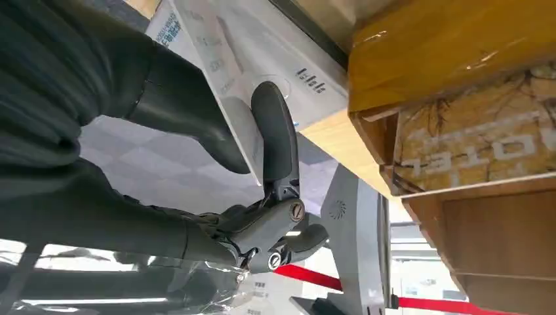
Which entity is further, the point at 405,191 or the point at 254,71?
the point at 254,71

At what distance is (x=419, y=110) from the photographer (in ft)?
0.40

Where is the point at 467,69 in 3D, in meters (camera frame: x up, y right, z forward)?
(0.035, 0.074, 0.110)

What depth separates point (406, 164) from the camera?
0.344 feet

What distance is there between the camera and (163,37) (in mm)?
159

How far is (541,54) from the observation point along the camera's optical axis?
0.09 meters

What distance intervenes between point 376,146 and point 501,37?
0.07m

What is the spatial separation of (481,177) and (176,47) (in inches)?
6.22

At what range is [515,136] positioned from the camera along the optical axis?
0.277 ft

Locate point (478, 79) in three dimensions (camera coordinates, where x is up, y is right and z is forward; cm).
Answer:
(3.1, 7.6, 10.6)

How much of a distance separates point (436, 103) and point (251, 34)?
0.316 feet

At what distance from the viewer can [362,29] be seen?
0.16m

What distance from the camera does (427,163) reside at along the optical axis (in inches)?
3.89

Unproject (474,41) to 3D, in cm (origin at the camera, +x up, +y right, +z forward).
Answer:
(4.7, 7.8, 11.1)

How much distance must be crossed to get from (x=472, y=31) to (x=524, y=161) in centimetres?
6.4

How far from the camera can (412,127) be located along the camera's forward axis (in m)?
0.12

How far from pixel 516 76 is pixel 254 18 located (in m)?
0.11

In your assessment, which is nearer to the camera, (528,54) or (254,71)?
(528,54)

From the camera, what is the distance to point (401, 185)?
3.96 inches
